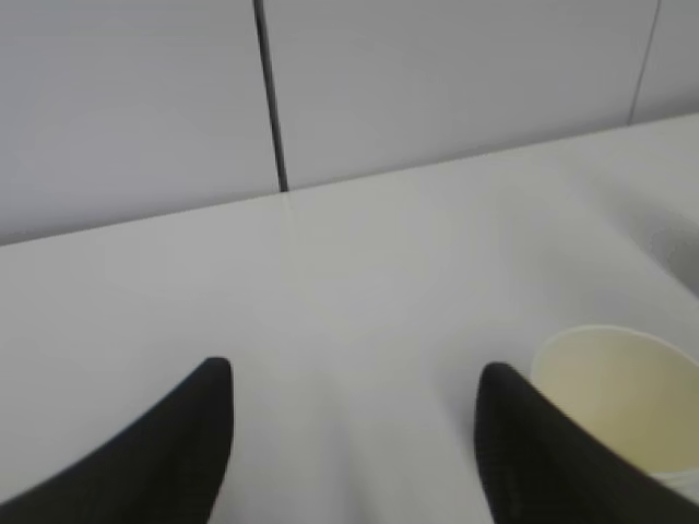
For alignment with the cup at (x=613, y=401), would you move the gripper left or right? right
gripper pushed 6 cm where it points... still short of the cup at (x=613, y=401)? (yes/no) yes
